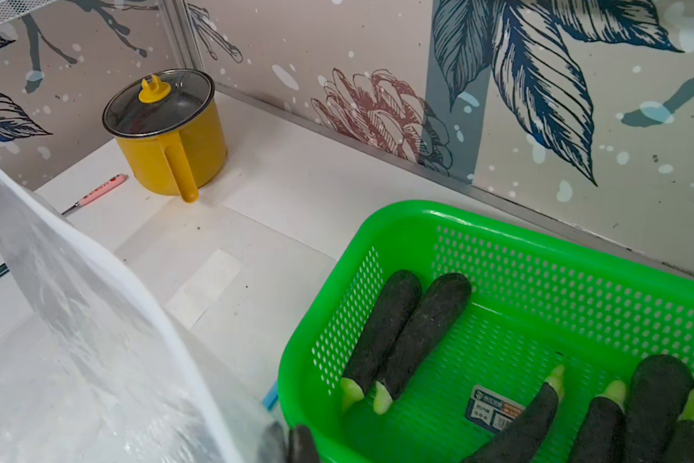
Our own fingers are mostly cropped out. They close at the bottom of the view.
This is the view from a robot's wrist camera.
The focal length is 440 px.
Am I to the right of the green basket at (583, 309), meaning I should slide left?
No.
What is the depth value of the green basket, in mm? Number only.
418
